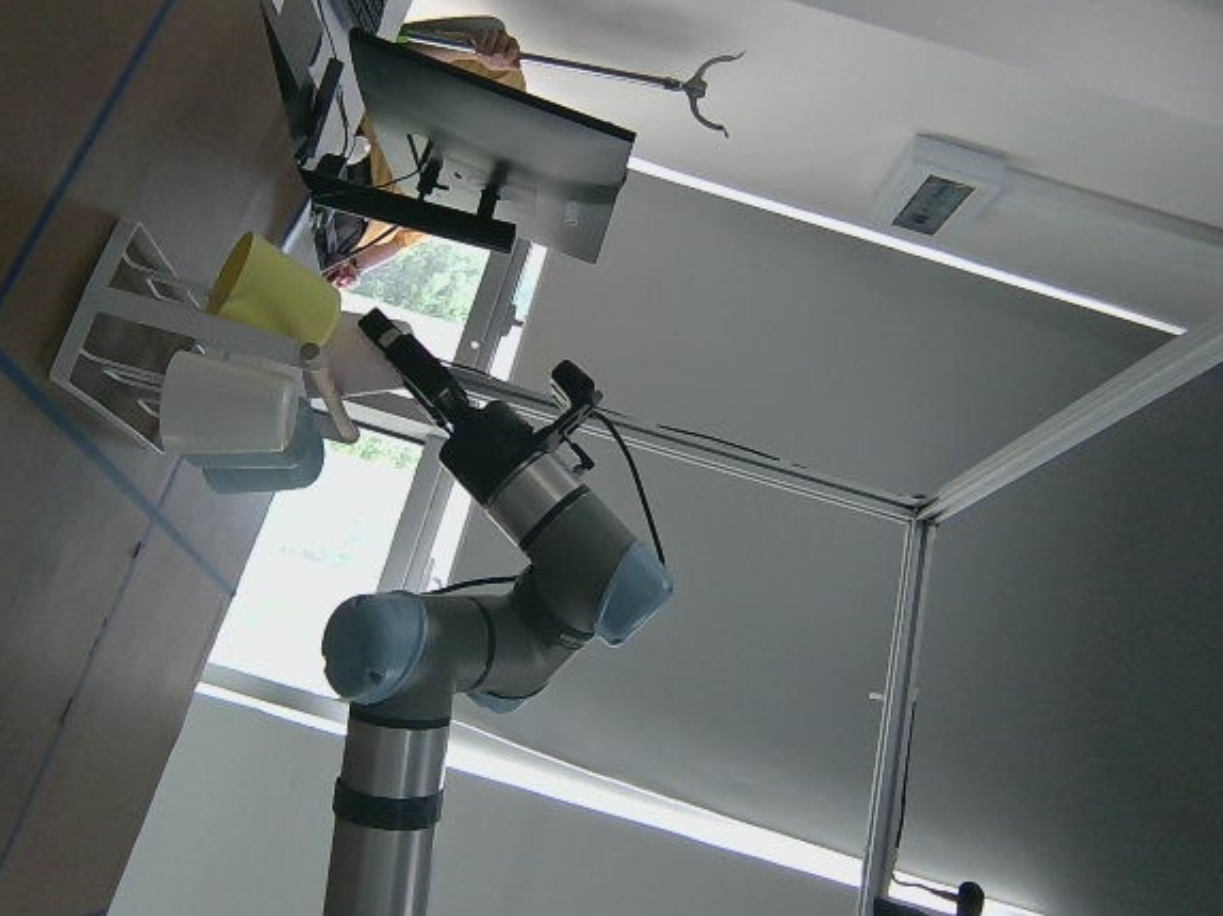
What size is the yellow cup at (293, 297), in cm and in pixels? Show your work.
Physical span ≈ 9.1 cm
Edge pixels: (222, 269), (337, 315)
Apparent span = √((337 − 222)² + (315 − 269)²) = 124 px
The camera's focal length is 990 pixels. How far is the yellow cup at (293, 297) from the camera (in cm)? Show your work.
Distance = focal length × physical span / apparent span = 990 × 9.1 / 124 = 72.7 cm
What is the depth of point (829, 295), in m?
2.906
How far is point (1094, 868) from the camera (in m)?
2.515
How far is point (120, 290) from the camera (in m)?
0.710
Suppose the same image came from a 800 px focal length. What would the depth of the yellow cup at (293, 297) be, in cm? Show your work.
Distance = focal length × physical span / apparent span = 800 × 9.1 / 124 = 58.7 cm
